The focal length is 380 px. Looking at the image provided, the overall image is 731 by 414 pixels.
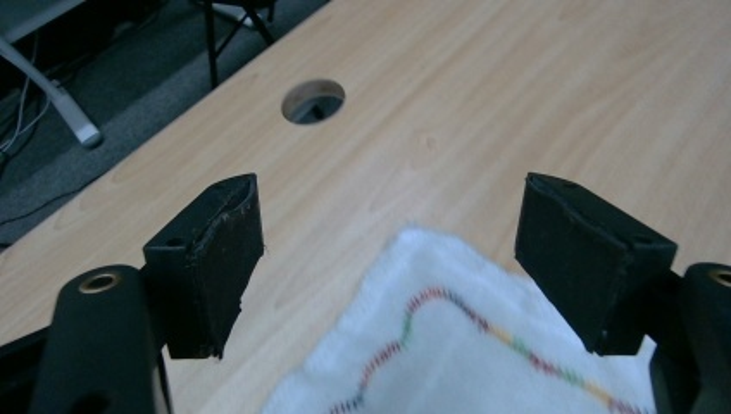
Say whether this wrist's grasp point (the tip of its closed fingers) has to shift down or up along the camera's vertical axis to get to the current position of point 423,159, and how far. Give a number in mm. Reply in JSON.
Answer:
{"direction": "up", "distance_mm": 32}

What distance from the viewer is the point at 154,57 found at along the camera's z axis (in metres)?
1.597

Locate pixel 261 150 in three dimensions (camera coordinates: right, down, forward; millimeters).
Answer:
(-74, -40, 266)

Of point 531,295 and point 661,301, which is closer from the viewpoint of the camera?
point 661,301

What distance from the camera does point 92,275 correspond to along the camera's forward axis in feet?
0.226

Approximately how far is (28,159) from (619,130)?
1.813 m

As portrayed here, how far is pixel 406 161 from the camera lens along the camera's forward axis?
0.788 feet

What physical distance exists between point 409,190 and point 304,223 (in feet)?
0.219

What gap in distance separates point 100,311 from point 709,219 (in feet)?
0.829

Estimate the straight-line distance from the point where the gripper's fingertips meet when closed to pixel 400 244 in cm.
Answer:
10.0

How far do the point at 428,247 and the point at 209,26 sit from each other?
3.620 feet

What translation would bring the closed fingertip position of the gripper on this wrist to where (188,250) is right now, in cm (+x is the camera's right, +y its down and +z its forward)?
(-4.2, 0.6, -4.3)

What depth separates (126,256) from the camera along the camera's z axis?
9.27 inches

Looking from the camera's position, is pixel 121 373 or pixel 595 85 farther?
pixel 595 85

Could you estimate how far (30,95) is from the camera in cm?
152.1

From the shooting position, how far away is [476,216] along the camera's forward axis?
211 millimetres

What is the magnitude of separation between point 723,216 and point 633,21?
0.167 m

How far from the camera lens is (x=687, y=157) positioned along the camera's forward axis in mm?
209

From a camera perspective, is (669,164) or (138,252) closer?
(669,164)

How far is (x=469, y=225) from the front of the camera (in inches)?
8.21

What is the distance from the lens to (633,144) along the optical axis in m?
0.219

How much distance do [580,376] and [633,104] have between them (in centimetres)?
17.5

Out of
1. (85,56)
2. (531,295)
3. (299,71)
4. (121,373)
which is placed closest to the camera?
(121,373)

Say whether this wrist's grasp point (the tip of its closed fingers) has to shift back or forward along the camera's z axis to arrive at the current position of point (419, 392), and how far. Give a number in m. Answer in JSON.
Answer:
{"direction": "forward", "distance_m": 0.057}

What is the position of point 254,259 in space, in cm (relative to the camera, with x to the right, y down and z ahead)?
(-2.9, 1.4, 9.7)

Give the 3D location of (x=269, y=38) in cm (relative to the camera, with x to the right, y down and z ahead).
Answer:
(-25.5, -44.7, 99.0)

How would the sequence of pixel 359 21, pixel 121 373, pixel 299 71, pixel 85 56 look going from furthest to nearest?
pixel 85 56, pixel 359 21, pixel 299 71, pixel 121 373
